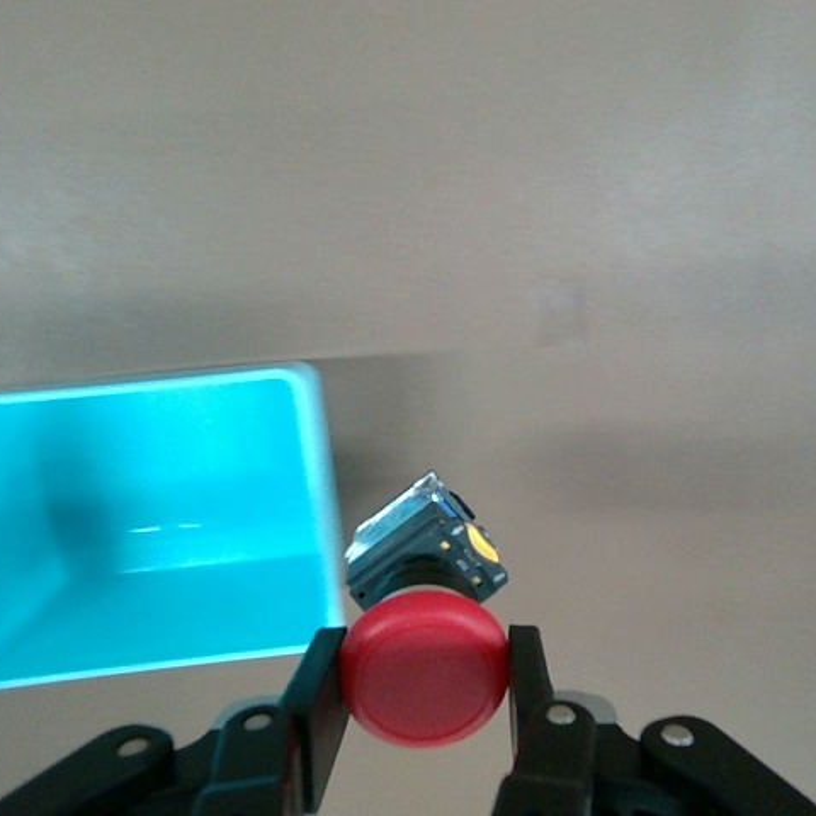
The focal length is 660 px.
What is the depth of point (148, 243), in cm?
27.3
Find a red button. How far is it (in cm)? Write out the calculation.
Location: (424, 662)
Endpoints: (340, 668), (507, 668)
Size in the image = 507 - 340 = 167 px
Actual size ≈ 3.6 cm
Depth = focal length · actual size / size in the image = 660 · 3.6 / 167 = 14.2 cm
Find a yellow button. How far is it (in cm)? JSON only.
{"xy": [481, 543], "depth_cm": 17.8}
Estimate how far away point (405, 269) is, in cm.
28.5
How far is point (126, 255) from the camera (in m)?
0.274
